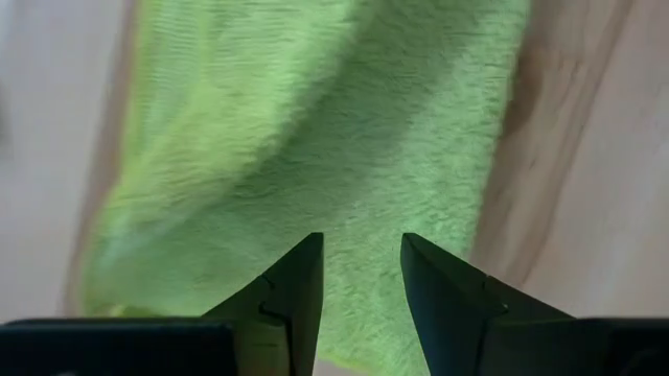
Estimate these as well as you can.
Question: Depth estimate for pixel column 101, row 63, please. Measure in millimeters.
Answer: Roughly 131 millimeters from the viewpoint.

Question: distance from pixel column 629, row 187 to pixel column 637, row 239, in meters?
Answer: I'd say 0.022 meters.

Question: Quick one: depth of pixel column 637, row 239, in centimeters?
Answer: Roughly 13.3 centimeters.

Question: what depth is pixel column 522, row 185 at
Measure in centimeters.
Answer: Close to 13.2 centimeters.

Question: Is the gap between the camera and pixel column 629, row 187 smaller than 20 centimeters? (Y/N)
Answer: Y.

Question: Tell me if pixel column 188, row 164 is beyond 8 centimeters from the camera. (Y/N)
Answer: Y.

